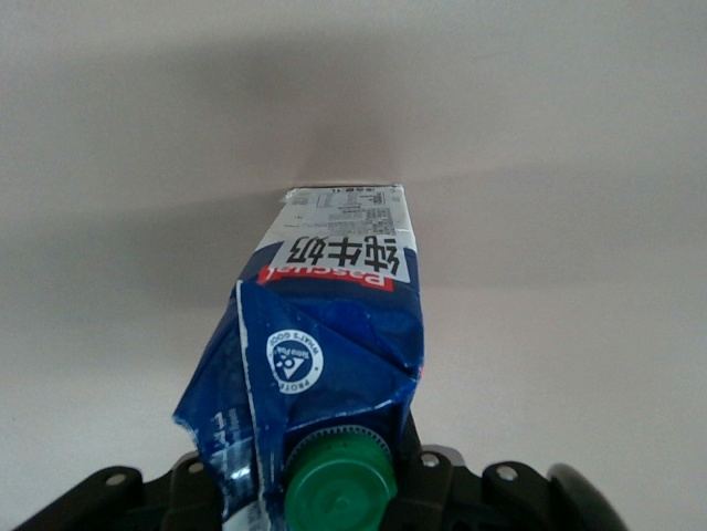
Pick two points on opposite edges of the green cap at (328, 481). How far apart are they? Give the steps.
Physical span: about 2.6 cm
Edges: (285, 481), (394, 481)
Span in the image = 394 - 285 = 109 px
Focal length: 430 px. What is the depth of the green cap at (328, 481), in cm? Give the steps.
Distance from the camera = focal length * physical span / span in the image = 430 * 2.6 / 109 = 10.3 cm
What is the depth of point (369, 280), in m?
0.12
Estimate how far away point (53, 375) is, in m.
0.37
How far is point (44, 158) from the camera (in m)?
0.27
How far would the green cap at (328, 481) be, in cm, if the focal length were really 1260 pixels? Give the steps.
Distance from the camera = focal length * physical span / span in the image = 1260 * 2.6 / 109 = 30.1 cm
